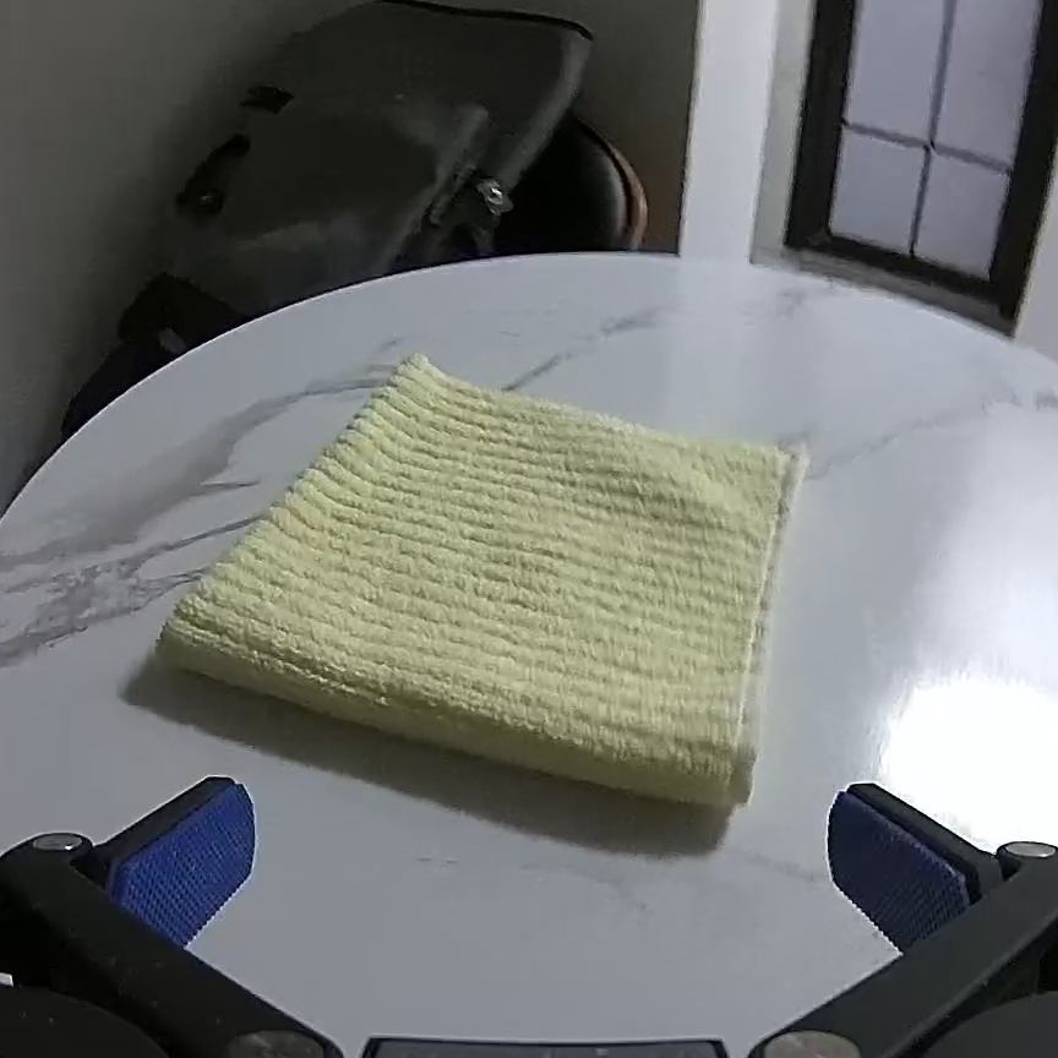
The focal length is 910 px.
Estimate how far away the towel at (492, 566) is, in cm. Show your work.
True span ≈ 16.2 cm
Edges: (270, 509), (759, 636)
Apparent span = √((759 - 270)² + (636 - 509)²) = 505 px
Depth = focal length · true span / apparent span = 910 · 16.2 / 505 = 29.2 cm
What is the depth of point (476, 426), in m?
0.348
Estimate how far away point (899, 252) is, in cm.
245.7
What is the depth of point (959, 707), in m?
0.259
